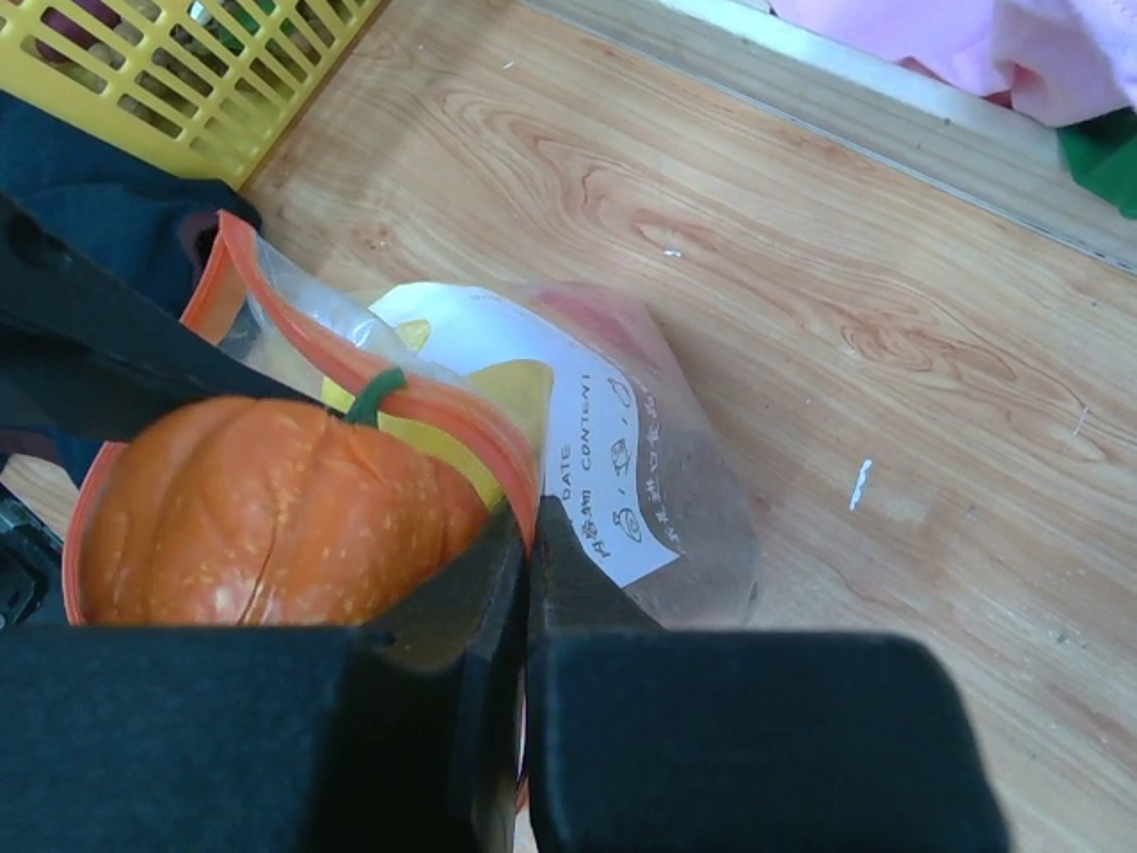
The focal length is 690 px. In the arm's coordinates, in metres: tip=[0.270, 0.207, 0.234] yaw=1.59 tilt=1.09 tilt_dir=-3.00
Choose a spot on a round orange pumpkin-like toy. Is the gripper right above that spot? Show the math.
Round orange pumpkin-like toy: pixel (246, 510)
Going straight down, the gripper lands at: (644, 544)
Error right in the picture ≈ -0.038 m
Error up in the picture ≈ -0.002 m
Picture right, in the arm's axes = (cos(yaw), sin(yaw)) = (cos(1.59), sin(1.59)) = (-0.019, 1.000)
Picture up, in the arm's axes = (-sin(yaw), cos(yaw)) = (-1.000, -0.019)
Move = error right * picture right + error up * picture up = -0.038 * (-0.019, 1.000) + (-0.002) * (-1.000, -0.019) = (0.003, -0.038) m
New position = tip + move = (0.270, 0.207) + (0.003, -0.038) = (0.273, 0.169) m
Length of the move = sqrt(0.003^2 + (-0.038)^2) = 0.038 m
Lined up (within 0.02 m)? 0.038 >= 0.02, so no
